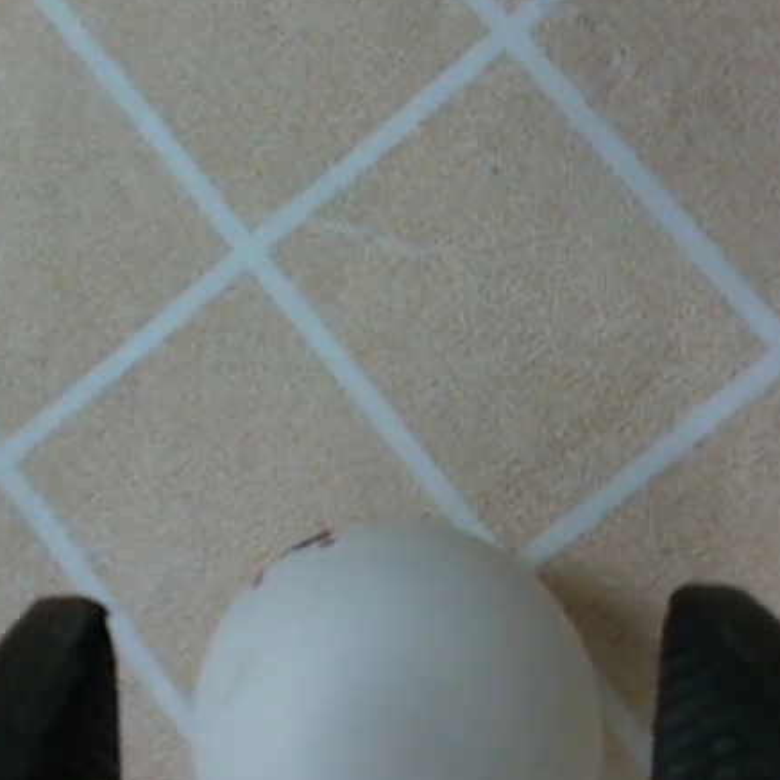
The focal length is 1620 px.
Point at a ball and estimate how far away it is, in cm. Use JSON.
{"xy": [399, 702], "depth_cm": 14.4}
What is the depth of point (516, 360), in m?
0.18
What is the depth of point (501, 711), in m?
0.14
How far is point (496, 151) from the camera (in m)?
0.18
